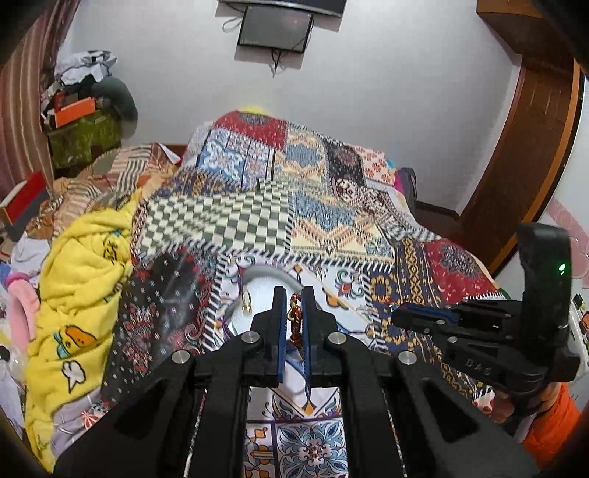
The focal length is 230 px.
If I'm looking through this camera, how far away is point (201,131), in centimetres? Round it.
roughly 60 cm

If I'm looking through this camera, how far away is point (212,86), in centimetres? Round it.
roughly 112 cm

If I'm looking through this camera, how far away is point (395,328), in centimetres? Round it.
roughly 26 cm

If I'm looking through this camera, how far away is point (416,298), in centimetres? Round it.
roughly 32 cm

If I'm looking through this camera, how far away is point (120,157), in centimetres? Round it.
roughly 73 cm

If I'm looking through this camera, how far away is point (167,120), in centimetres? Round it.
roughly 122 cm

